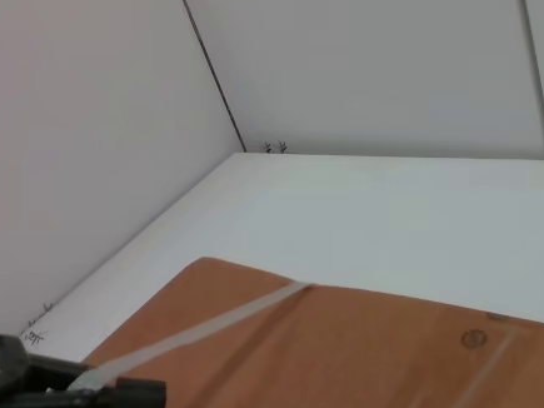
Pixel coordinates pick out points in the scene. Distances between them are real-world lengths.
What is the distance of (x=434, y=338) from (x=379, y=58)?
46.7 cm

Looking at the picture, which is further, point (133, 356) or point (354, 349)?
point (133, 356)

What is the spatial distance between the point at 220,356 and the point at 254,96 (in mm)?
585

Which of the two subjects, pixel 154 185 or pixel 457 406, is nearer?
pixel 457 406

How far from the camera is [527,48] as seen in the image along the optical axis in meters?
0.634

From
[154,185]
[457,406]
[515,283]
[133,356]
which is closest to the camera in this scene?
[457,406]

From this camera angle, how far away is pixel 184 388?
0.368m

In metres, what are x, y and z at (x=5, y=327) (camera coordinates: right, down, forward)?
(-0.275, 0.128, 0.789)

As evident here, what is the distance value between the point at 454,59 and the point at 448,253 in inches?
7.39

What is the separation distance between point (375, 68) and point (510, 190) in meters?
0.192

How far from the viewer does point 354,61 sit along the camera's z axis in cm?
77.6

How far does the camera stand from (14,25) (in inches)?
29.28

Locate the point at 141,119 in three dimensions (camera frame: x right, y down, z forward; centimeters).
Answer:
(-15.1, -9.8, 88.0)

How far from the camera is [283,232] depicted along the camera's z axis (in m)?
0.758

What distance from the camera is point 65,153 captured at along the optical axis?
80.8cm

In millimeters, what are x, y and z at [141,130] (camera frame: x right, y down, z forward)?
(-151, -85, 883)

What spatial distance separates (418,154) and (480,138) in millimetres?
85

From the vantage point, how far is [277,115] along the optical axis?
3.019 feet

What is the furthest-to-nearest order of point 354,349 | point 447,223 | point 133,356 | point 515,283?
point 447,223 → point 515,283 → point 133,356 → point 354,349

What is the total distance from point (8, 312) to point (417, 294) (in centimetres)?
43.8

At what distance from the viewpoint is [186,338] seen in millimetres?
404

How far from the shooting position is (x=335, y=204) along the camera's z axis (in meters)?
0.769

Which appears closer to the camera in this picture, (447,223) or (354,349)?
(354,349)
